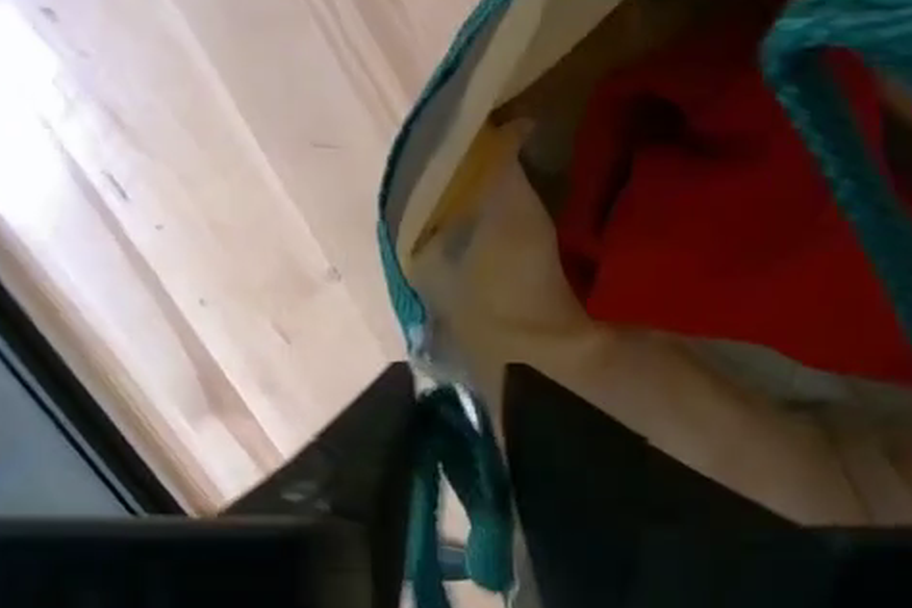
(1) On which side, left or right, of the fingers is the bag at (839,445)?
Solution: Right, that's it.
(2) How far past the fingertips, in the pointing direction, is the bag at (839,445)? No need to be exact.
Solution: That'd be 9 centimetres.
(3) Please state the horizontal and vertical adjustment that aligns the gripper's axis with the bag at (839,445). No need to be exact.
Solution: Shift 14 centimetres right and 7 centimetres down.
